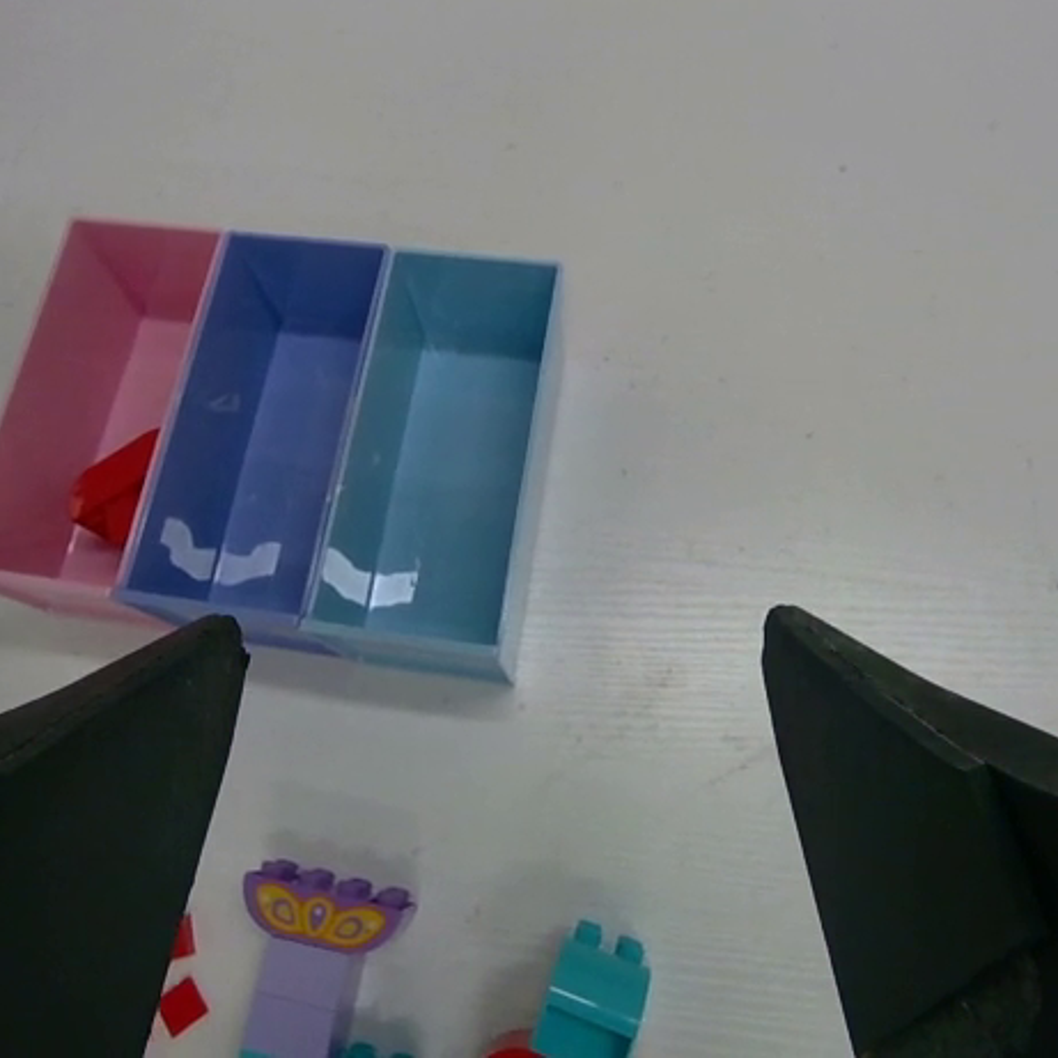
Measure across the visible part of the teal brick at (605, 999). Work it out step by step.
True span ≈ 3.2 cm
Opposite edges: (549, 983), (644, 1011)
Span in pixels = √((644 - 549)² + (1011 - 983)²) = 99 px
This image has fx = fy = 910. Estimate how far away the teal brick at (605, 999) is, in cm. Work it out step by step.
Distance from the camera = focal length · true span / span in pixels = 910 · 3.2 / 99 = 29.4 cm
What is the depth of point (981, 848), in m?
0.077
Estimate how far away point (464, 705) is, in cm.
39.0
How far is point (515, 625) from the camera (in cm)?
36.2
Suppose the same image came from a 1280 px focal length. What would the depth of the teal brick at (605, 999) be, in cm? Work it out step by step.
Distance from the camera = focal length · true span / span in pixels = 1280 · 3.2 / 99 = 41.4 cm
